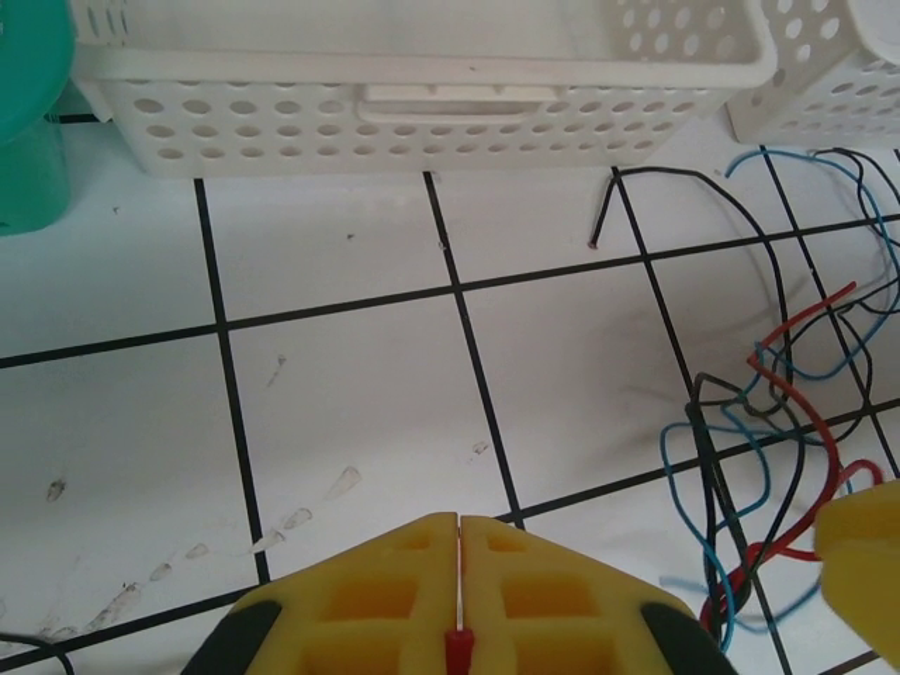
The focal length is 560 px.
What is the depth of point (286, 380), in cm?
22.1
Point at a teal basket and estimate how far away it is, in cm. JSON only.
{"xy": [35, 27], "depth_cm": 12.7}
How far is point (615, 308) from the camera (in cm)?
26.4
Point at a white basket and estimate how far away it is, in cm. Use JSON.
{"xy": [464, 83], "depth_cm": 18.1}
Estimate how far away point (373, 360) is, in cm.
23.1
